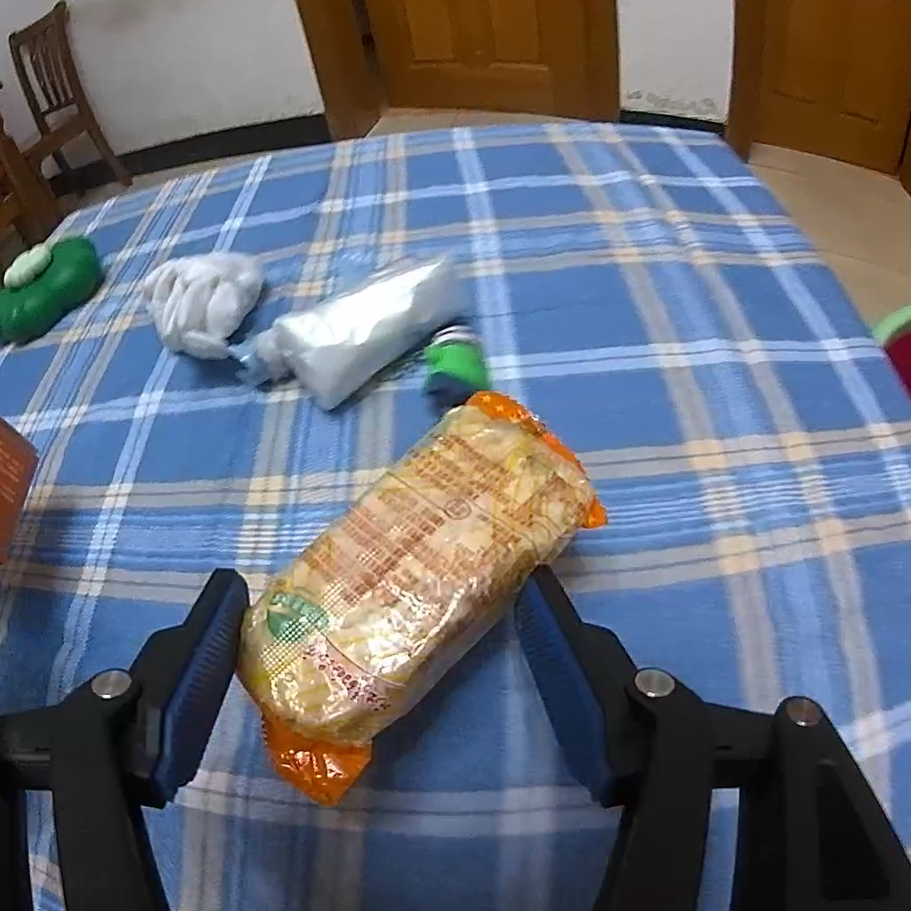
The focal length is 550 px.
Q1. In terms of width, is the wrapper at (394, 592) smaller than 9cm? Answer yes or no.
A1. Yes

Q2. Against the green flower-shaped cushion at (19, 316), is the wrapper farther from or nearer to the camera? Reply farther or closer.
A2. Closer

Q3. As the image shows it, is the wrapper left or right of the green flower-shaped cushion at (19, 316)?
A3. Right

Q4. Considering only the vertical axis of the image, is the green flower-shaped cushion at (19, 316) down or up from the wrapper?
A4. Up

